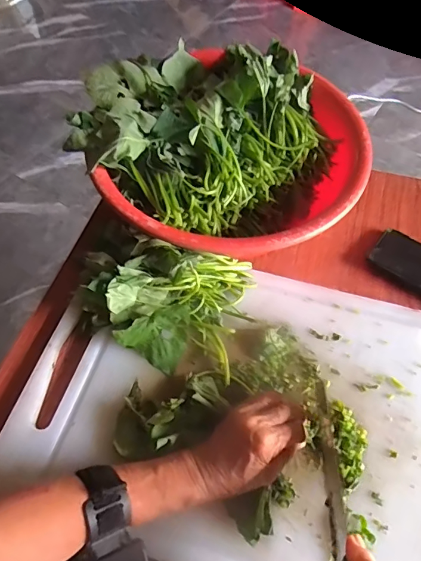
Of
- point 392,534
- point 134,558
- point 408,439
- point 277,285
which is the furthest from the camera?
point 277,285

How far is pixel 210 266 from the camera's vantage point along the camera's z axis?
1.690ft

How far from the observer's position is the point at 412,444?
1.457 ft

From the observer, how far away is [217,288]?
516 millimetres

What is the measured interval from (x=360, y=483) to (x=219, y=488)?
0.15 meters

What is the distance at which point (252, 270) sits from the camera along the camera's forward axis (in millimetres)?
556

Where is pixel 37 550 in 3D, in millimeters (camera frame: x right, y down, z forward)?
(-131, 205, 319)

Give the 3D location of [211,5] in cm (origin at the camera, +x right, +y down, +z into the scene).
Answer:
(0.4, -118.7, 181.9)

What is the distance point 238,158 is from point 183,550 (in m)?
0.43

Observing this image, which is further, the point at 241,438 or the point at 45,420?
the point at 45,420

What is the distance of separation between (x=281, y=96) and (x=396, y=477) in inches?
18.62

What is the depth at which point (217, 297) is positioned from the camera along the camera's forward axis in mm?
518

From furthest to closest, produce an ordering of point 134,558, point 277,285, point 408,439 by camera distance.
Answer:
1. point 277,285
2. point 408,439
3. point 134,558

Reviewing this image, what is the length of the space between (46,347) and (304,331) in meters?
0.30

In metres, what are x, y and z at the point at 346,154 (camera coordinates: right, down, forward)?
(0.181, -0.167, 0.560)

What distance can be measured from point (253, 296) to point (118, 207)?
0.641 ft

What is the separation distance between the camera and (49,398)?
47.1 cm

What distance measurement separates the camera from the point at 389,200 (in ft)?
2.06

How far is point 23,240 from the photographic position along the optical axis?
45.49 inches

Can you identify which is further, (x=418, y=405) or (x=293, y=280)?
(x=293, y=280)

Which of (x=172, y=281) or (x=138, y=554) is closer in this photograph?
(x=138, y=554)

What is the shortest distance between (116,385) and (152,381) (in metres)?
0.04

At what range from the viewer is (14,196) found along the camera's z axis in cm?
119.8
